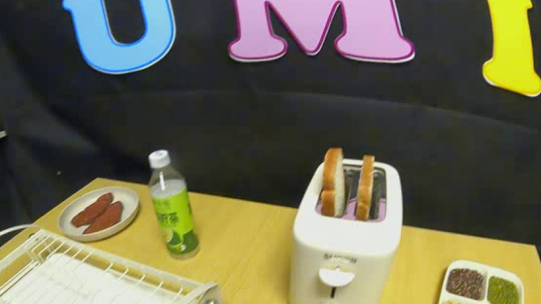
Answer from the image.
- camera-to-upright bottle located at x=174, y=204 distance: 0.438 meters
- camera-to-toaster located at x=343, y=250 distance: 0.295 meters
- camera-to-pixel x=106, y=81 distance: 0.692 meters
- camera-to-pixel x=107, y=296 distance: 0.385 meters
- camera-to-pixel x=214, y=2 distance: 0.557 meters
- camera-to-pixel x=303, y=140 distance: 0.641 meters
